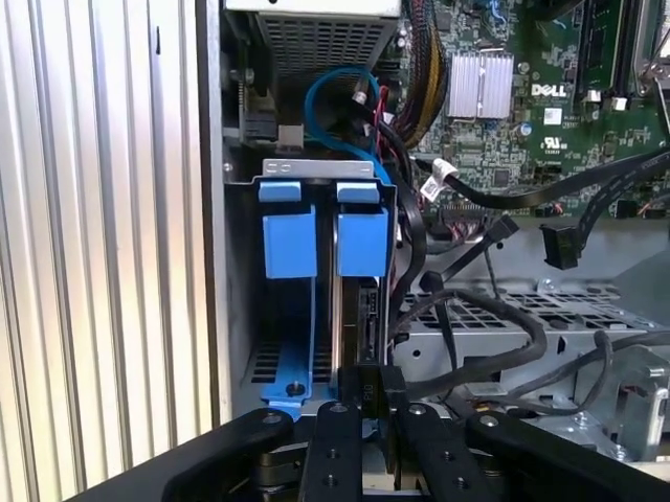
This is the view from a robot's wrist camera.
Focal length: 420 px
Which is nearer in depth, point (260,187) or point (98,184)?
That's point (260,187).
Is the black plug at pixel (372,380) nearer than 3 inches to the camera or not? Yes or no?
No
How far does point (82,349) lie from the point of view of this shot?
About 13 inches from the camera.
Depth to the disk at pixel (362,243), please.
7 inches or so.
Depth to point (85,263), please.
12 inches, roughly.
